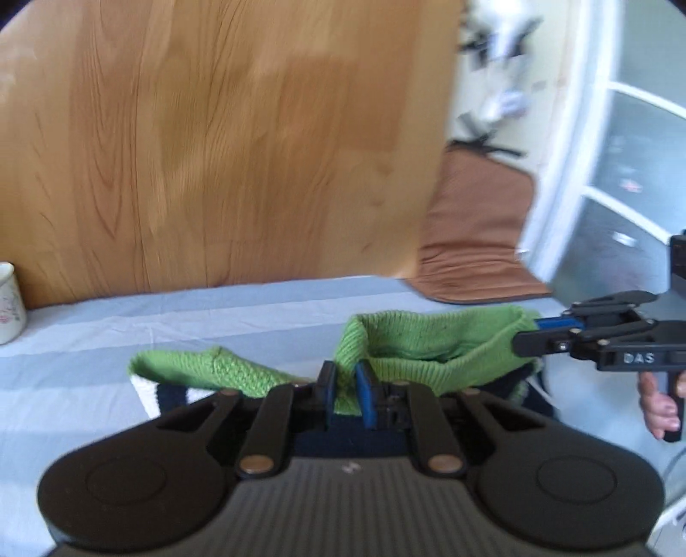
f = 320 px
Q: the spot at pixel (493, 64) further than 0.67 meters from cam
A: nope
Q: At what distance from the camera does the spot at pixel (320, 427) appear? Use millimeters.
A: 99 millimeters
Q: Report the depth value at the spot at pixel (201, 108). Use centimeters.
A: 29.9 centimeters
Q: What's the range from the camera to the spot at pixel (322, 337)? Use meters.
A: 0.391 meters
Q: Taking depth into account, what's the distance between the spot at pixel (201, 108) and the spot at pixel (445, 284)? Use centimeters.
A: 47.2 centimeters
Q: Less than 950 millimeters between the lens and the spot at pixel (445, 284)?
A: yep
